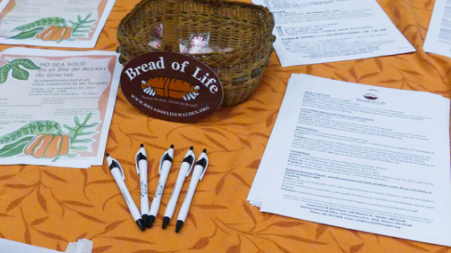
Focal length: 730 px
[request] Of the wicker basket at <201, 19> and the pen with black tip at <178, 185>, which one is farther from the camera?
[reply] the wicker basket
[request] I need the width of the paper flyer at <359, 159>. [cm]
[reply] 21.7 cm
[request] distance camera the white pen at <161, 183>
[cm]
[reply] 82.0 cm
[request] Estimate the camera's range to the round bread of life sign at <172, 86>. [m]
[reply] 0.892 m
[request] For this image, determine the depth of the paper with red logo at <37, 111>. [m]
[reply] 0.933 m
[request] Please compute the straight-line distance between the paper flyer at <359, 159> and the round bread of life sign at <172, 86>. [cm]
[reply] 24.0 cm
